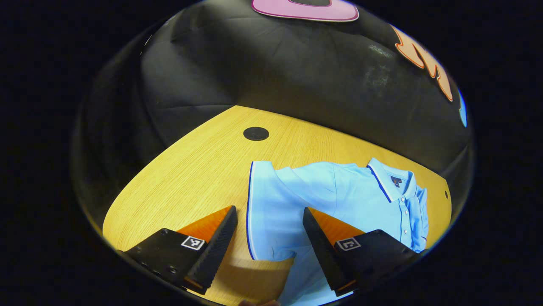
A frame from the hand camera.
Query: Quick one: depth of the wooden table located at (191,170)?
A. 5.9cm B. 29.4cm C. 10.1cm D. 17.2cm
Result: D.
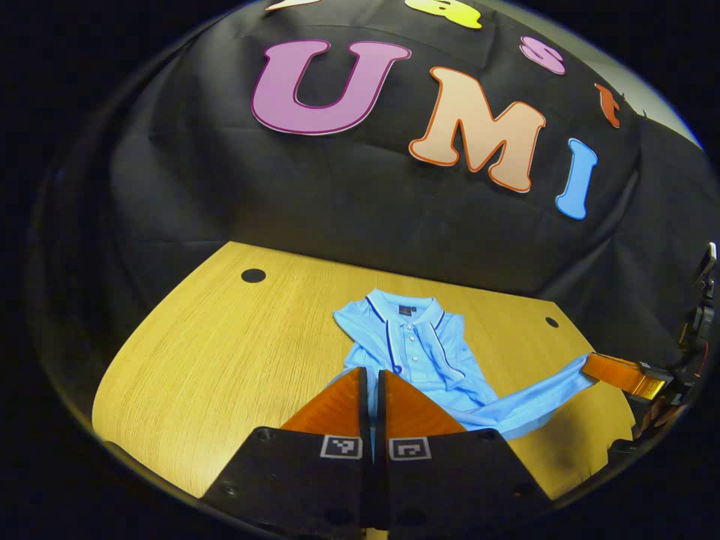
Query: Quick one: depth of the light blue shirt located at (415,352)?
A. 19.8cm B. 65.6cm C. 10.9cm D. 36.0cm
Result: D.
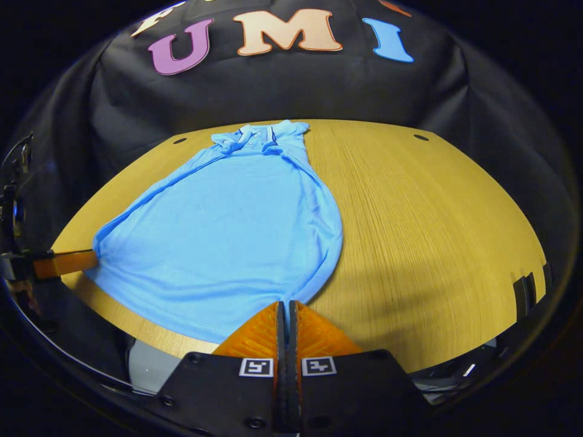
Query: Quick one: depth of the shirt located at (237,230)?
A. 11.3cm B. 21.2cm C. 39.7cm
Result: B.
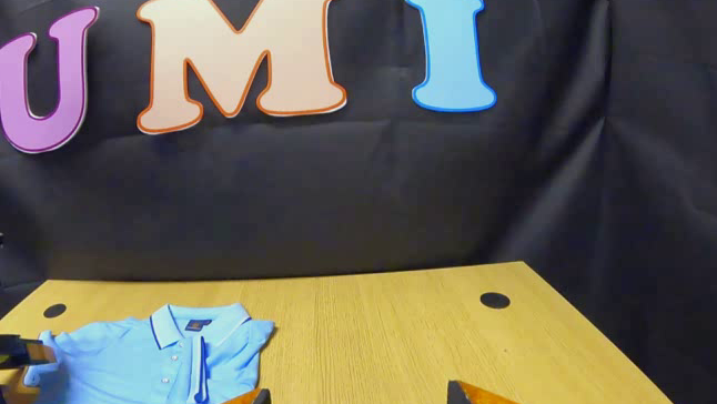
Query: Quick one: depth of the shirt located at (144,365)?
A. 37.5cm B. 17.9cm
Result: A.
